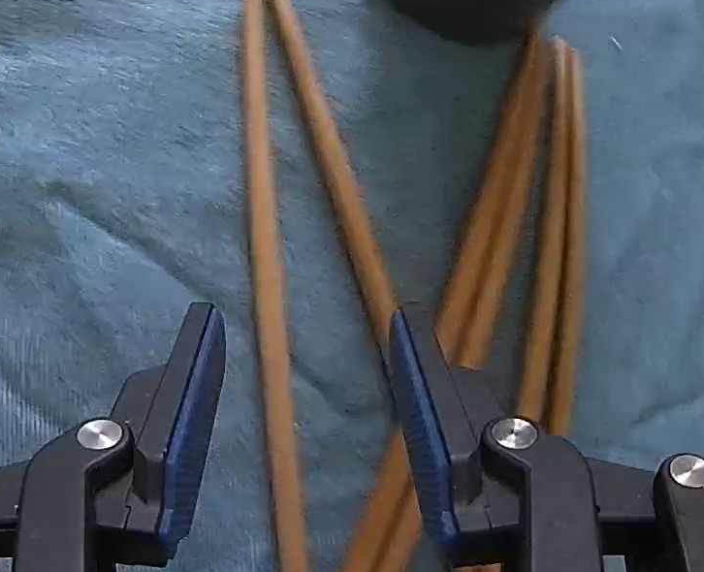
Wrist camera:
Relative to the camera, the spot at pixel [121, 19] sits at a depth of 15 centimetres.
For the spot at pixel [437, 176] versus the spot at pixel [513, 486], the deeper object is the spot at pixel [437, 176].
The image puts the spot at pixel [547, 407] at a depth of 18 centimetres.
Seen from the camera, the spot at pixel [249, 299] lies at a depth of 15 centimetres.
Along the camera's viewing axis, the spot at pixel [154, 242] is 15 centimetres out.
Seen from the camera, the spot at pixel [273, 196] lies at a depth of 16 centimetres.
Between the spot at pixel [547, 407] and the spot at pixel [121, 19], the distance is 17 centimetres.
